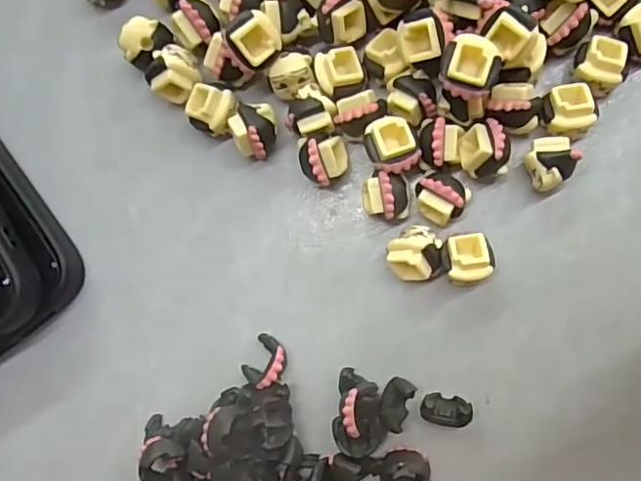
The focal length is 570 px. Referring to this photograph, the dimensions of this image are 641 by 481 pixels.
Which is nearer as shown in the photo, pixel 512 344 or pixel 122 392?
pixel 512 344

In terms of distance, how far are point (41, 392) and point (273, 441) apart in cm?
8.5

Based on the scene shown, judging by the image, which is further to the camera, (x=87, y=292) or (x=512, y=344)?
(x=87, y=292)

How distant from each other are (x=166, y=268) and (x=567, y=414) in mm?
139

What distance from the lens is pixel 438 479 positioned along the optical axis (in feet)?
0.582

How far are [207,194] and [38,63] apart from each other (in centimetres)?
7.5

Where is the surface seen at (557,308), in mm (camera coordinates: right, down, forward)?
(75, 22, 174)

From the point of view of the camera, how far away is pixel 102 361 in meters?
0.200

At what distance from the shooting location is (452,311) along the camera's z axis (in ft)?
0.586

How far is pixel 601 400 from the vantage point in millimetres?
168

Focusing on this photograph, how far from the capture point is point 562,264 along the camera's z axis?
0.174 meters

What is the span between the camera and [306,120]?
0.583ft

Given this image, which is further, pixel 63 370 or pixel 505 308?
pixel 63 370

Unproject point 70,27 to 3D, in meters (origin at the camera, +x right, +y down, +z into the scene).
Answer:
(-0.086, -0.074, 0.209)

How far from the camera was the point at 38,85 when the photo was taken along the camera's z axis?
0.209 m

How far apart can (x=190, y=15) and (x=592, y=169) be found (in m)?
0.136

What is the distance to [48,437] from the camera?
0.659 ft

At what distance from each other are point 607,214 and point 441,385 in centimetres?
7.6

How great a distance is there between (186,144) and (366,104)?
6.6 cm

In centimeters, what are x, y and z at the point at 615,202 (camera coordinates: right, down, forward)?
(9.3, -1.2, 17.1)

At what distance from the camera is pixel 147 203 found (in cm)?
20.2
